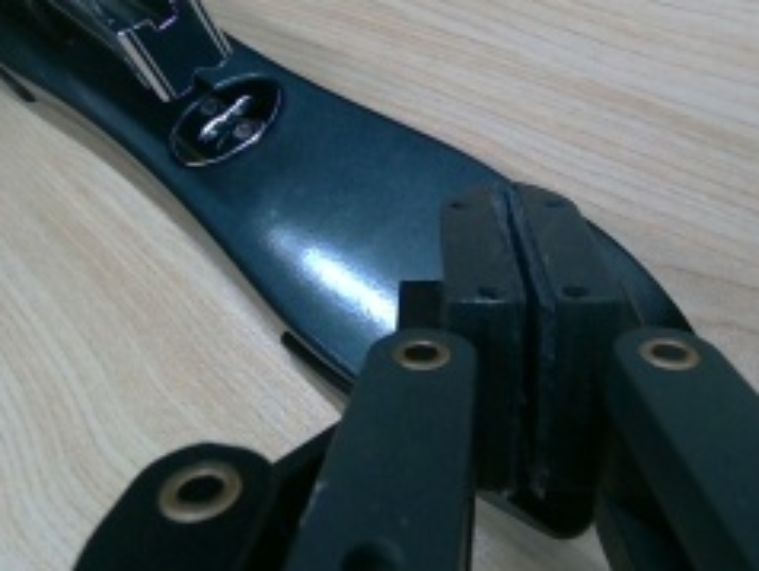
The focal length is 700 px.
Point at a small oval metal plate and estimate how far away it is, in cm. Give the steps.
Position in the image: (224, 122)
Edges: (174, 155), (278, 86)
Size in pixels = √((278 − 174)² + (155 − 86)²) = 125 px
Actual size ≈ 2.7 cm
Depth = focal length × actual size ÷ size in pixels = 700 × 2.7 ÷ 125 = 15.1 cm
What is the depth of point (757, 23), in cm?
16.0
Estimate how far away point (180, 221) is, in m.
0.161
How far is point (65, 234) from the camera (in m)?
0.167
